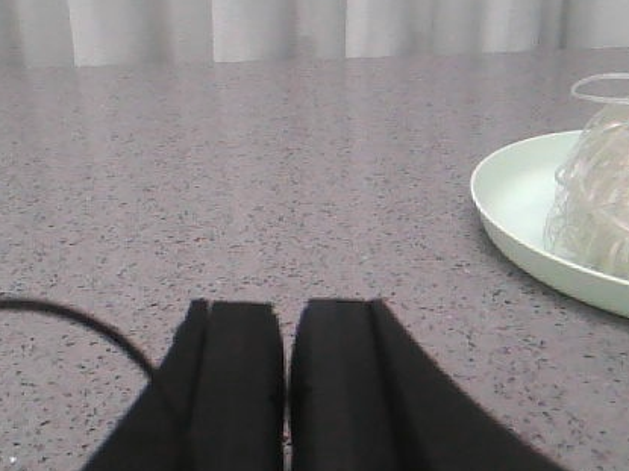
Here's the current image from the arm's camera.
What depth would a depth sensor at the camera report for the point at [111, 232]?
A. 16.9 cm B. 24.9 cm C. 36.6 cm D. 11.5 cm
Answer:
C
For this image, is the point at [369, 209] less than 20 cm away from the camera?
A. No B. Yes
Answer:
A
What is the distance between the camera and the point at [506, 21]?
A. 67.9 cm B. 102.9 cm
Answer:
A
